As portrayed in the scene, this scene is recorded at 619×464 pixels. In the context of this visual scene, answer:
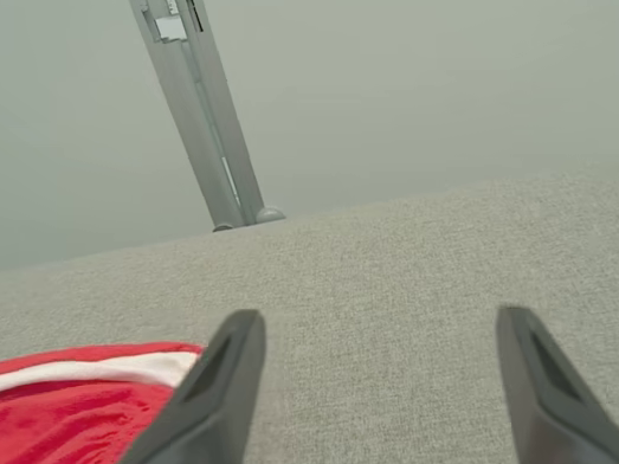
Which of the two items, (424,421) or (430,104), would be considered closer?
(424,421)

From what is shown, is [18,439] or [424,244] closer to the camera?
[18,439]

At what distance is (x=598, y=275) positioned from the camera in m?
0.292

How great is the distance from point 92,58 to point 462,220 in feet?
1.655

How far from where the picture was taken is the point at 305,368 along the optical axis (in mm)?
277

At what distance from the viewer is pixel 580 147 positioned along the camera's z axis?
0.712m

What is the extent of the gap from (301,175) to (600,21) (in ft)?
1.288

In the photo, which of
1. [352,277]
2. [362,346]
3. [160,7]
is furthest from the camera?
[160,7]

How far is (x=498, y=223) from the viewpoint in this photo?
0.368 m

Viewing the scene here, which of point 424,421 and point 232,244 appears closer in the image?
point 424,421

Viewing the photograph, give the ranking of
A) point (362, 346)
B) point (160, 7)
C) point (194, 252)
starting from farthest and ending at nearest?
point (160, 7)
point (194, 252)
point (362, 346)

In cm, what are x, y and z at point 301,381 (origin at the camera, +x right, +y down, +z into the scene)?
(-0.3, 7.0, 26.9)

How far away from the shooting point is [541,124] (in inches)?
27.72

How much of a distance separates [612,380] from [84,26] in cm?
65.4

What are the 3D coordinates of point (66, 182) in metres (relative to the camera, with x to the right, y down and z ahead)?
(-0.303, -0.060, 0.771)

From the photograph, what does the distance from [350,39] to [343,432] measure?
1.760 ft

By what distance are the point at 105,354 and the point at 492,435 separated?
0.600 ft

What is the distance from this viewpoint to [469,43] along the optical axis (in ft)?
2.195

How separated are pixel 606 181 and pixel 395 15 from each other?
13.88 inches

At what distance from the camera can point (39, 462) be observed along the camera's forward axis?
229 millimetres

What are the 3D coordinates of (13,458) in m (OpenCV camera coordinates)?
(-0.116, 0.089, 0.231)

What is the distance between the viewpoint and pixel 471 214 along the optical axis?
1.274ft

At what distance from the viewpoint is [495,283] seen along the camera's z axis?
30.5 centimetres
